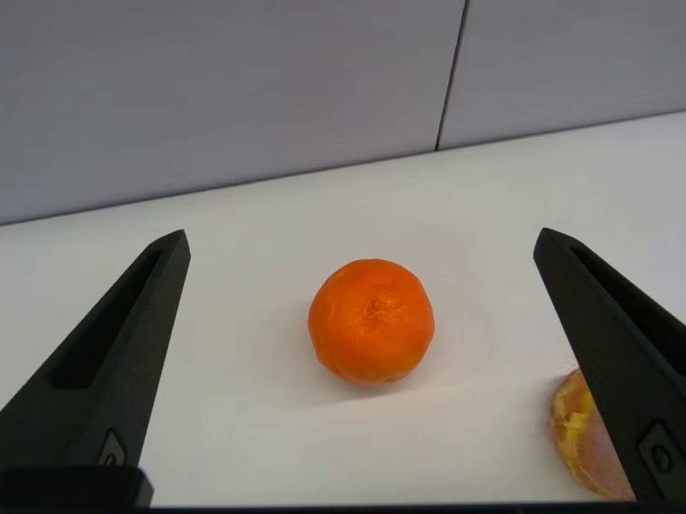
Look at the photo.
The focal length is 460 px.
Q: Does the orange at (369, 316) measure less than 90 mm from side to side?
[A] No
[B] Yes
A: [B] Yes
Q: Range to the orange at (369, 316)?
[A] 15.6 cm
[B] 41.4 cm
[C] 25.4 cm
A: [C] 25.4 cm
